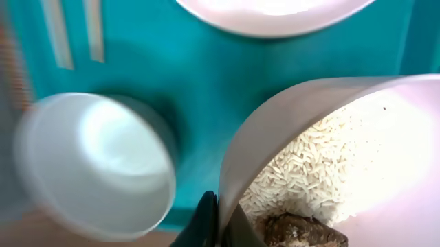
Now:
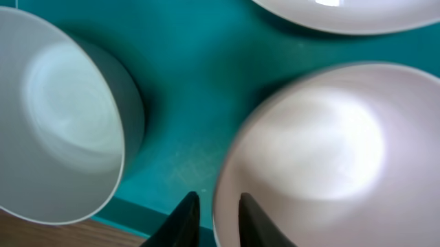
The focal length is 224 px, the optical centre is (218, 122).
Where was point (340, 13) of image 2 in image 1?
[297, 18]
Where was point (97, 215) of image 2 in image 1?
[162, 224]
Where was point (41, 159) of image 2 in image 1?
[110, 192]
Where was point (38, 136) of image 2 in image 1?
[102, 176]
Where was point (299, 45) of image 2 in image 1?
[275, 49]
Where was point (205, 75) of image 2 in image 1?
[211, 93]
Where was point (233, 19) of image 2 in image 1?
[219, 46]
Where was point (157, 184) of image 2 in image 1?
[200, 187]
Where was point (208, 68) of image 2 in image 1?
[212, 87]
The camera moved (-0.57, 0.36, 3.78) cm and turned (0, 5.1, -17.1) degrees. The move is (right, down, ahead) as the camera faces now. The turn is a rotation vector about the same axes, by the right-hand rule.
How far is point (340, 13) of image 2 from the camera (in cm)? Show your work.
In image 1: (297, 18)
Lens distortion: small
Corrected for the turn = (297, 18) rotated by (0, -5.1, 17.1) degrees = (301, 45)
Disparity in x = 301 − 340 = -39 px
Pixels from centre = 301 − 218 = 83 px
Depth = (focal length × move right − pixels from centre × move ahead) ÷ disparity = (224 × (-0.57) − 83 × 3.78) ÷ (-39) = (-127.68 − 313.74) ÷ (-39) = -441.42 ÷ (-39) = 11.3 cm
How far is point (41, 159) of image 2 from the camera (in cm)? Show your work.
In image 1: (110, 192)
Lens distortion: small
Corrected for the turn = (110, 192) rotated by (0, -5.1, 17.1) degrees = (67, 156)
Disparity in x = 67 − 41 = 26 px
Pixels from centre = 67 − 218 = -151 px
Depth = (focal length × move right − pixels from centre × move ahead) ÷ disparity = (224 × (-0.57) − (-151) × 3.78) ÷ 26 = (-127.68 − (-570.78)) ÷ 26 = 443.1 ÷ 26 = 17.0 cm
